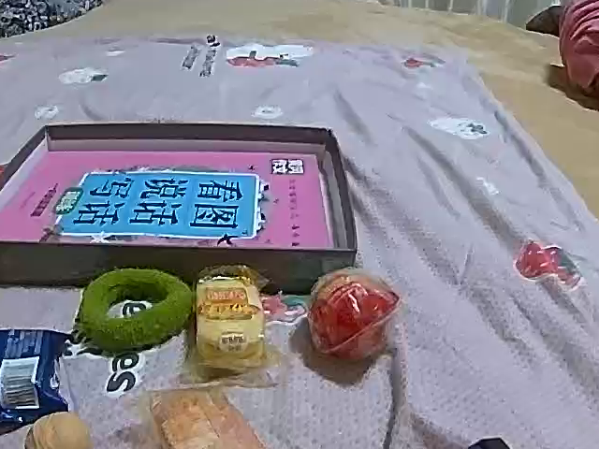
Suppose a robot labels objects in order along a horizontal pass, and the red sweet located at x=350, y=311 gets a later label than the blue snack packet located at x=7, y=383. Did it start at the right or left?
left
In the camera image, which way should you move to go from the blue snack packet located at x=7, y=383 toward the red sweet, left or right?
right
